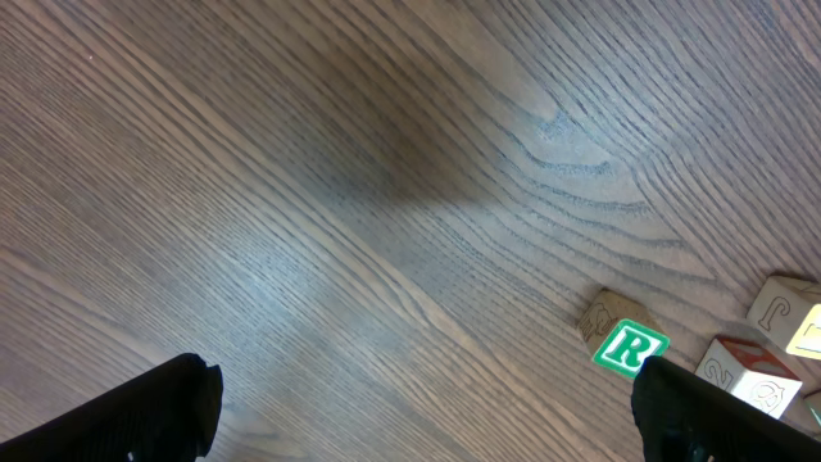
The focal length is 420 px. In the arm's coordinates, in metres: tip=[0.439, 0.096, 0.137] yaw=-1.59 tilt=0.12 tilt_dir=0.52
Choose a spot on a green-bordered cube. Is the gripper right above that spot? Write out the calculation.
Green-bordered cube: pixel (622, 335)
Spot straight below the gripper: (427, 203)
Offset right in the picture ≈ 0.103 m
Offset up in the picture ≈ -0.058 m
Picture right, in the arm's axes = (cos(yaw), sin(yaw)) = (cos(-1.59), sin(-1.59)) = (-0.019, -1.000)
Picture up, in the arm's axes = (-sin(yaw), cos(yaw)) = (1.000, -0.019)
Move = offset right × picture right + offset up × picture up = 0.103 × (-0.019, -1.000) + (-0.058) × (1.000, -0.019) = (-0.060, -0.102) m
Target = tip + move = (0.439, 0.096) + (-0.060, -0.102) = (0.379, -0.006) m
Length of the move = √((-0.060)² + (-0.102)²) = 0.118 m
Lined up (within 0.02 m)? 0.118 ≥ 0.02, so no
